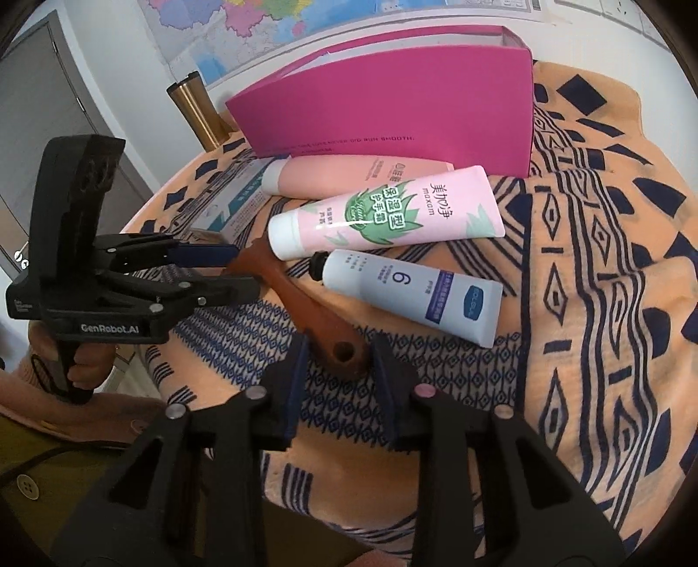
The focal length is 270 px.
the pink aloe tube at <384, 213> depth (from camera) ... 15 centimeters
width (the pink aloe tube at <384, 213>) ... 4 centimeters
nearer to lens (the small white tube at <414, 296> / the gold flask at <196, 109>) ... The small white tube
